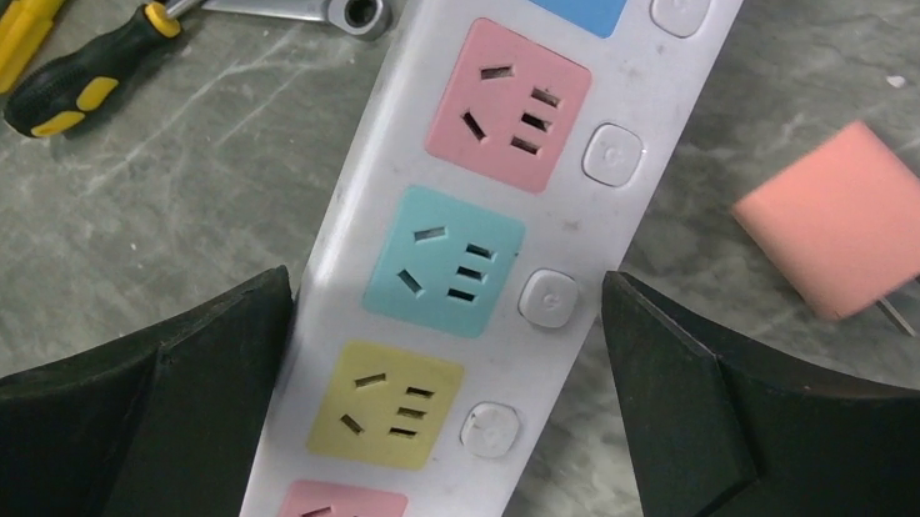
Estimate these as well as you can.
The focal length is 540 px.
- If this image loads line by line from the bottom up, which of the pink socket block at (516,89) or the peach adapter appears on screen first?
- the peach adapter
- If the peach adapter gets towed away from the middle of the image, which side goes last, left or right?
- left
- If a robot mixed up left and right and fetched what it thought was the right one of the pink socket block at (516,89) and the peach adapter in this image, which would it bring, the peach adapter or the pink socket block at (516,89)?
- the pink socket block
